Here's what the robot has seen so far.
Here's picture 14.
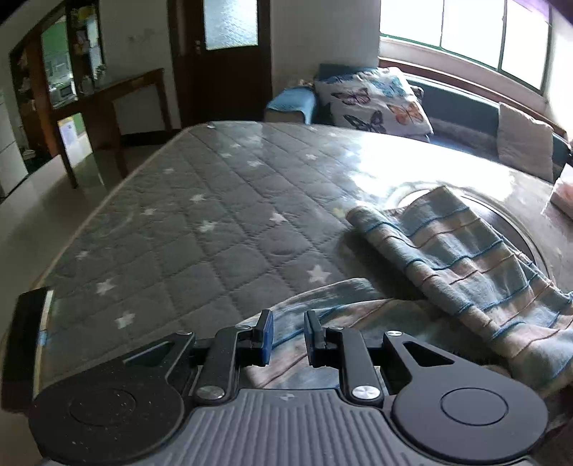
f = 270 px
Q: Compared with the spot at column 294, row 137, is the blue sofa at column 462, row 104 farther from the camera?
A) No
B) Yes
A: B) Yes
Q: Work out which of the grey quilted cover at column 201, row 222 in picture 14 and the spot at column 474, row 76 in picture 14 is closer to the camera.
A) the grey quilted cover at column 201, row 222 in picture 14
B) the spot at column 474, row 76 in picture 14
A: A) the grey quilted cover at column 201, row 222 in picture 14
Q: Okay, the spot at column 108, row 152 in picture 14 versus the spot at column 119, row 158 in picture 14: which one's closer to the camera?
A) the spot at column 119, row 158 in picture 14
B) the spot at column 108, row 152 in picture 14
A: A) the spot at column 119, row 158 in picture 14
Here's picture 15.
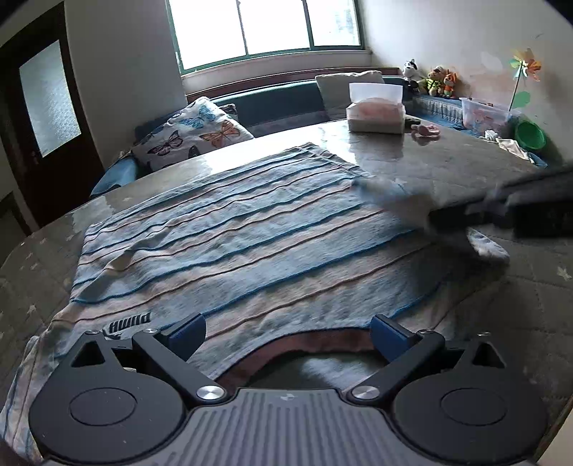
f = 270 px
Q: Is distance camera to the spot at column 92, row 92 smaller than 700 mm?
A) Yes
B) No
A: B) No
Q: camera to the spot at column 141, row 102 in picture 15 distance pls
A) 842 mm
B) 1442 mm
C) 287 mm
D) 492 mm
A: B) 1442 mm
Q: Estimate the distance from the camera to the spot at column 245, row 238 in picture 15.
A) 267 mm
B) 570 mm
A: A) 267 mm
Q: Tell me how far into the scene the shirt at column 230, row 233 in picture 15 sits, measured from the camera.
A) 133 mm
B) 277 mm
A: B) 277 mm
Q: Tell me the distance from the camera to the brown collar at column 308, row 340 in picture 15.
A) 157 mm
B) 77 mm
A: A) 157 mm
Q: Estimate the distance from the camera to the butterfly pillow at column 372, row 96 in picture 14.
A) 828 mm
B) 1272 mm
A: B) 1272 mm
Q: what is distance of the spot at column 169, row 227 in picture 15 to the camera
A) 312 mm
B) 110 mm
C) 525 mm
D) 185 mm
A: A) 312 mm
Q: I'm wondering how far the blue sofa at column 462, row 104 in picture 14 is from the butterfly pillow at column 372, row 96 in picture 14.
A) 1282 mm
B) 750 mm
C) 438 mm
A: B) 750 mm
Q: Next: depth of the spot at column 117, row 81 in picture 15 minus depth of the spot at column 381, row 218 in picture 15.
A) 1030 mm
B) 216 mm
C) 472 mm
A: A) 1030 mm
